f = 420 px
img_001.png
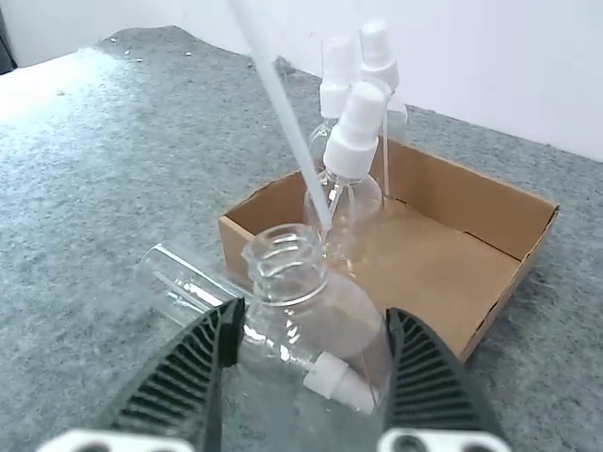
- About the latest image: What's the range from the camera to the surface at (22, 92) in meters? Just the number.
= 0.502
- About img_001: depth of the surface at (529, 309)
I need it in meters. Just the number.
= 0.274
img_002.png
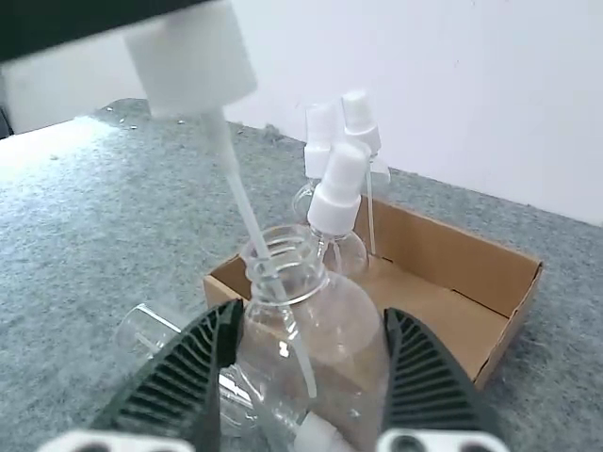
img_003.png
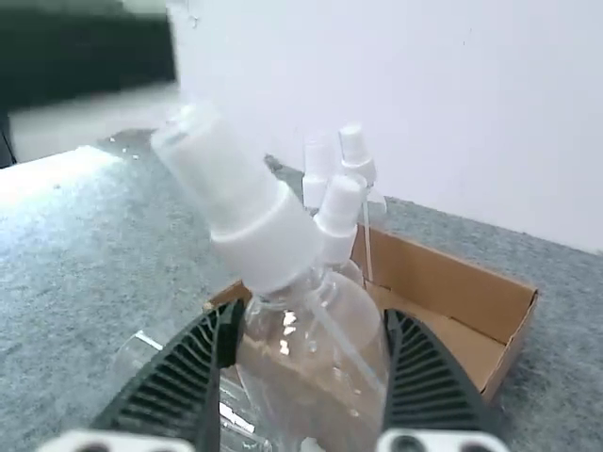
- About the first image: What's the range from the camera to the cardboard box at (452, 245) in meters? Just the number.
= 0.312
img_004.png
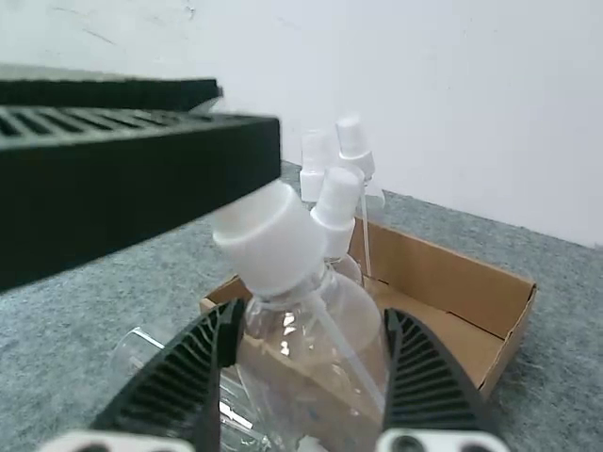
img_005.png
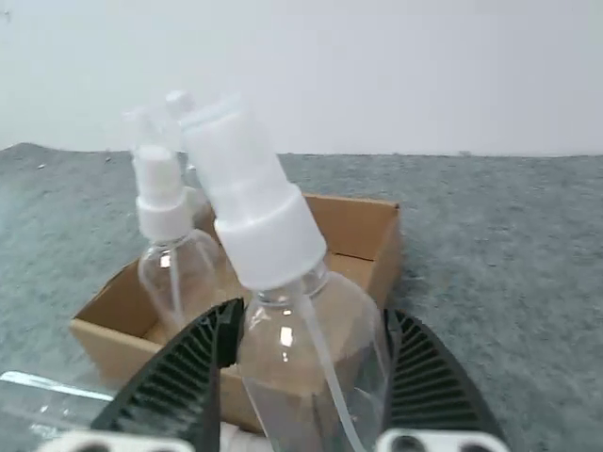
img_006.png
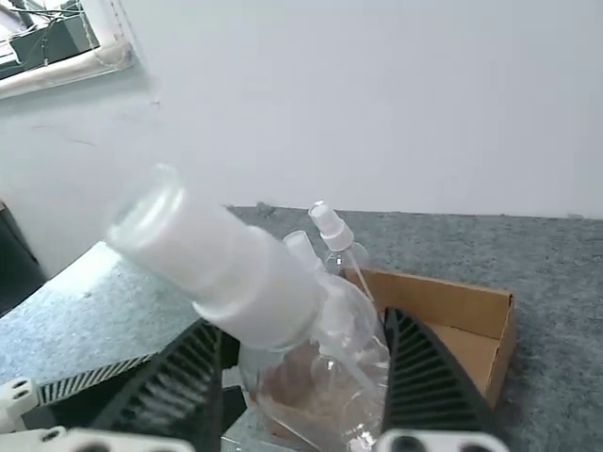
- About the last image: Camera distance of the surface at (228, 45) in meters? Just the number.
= 0.537
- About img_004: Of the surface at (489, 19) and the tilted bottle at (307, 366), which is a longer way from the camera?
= surface at (489, 19)
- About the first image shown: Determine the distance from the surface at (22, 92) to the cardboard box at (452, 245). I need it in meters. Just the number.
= 0.513
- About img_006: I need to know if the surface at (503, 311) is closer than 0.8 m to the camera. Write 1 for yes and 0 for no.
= 1
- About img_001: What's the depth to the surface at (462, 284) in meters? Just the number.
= 0.286
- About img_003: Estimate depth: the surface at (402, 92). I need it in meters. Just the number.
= 0.466
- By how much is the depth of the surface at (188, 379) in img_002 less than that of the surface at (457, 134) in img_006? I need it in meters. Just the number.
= 0.367
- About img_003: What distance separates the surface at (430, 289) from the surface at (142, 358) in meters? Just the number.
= 0.211
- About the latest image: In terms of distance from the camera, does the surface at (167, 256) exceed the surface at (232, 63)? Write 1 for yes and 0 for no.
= 0
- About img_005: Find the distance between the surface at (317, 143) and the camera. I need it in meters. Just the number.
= 0.487
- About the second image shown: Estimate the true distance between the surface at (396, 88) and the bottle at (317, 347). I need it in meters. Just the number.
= 0.404
